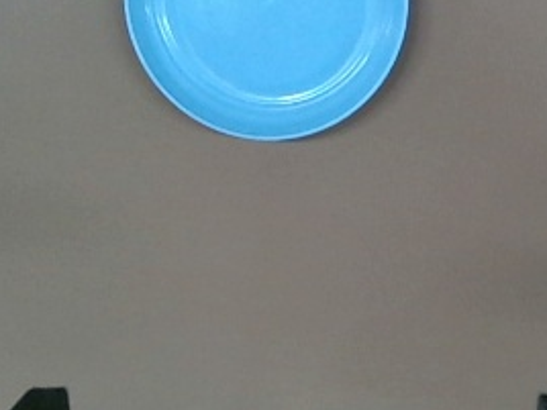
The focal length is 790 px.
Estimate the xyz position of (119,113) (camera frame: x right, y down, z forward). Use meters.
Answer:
(-0.114, -0.070, 0.604)

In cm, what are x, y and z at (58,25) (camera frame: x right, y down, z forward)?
(-15.8, -13.3, 59.1)

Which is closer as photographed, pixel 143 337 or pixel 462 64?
pixel 462 64

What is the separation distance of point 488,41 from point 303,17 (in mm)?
134

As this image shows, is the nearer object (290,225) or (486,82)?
(486,82)

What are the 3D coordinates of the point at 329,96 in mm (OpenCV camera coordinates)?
(41, -78, 561)

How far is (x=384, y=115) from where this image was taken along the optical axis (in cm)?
57.3

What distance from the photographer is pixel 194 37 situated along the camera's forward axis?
0.569m

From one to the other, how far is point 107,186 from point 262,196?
0.120 m

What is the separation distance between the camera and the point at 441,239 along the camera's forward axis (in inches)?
23.44

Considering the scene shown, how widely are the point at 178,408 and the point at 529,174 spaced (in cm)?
33.9

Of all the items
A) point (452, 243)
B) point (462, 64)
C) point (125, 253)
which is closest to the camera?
point (462, 64)

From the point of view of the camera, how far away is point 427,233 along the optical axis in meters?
0.596

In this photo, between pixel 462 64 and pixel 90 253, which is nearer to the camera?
pixel 462 64

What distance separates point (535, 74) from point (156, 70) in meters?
0.273

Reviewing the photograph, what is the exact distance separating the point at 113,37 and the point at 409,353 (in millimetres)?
331

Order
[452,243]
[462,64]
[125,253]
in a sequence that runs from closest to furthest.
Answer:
1. [462,64]
2. [452,243]
3. [125,253]

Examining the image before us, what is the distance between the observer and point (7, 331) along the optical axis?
0.674 metres

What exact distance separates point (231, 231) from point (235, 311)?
66 mm

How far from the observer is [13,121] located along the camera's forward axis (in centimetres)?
61.9

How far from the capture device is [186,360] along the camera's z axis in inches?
25.90

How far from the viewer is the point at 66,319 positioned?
2.174 ft

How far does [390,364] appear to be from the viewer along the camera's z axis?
632 millimetres
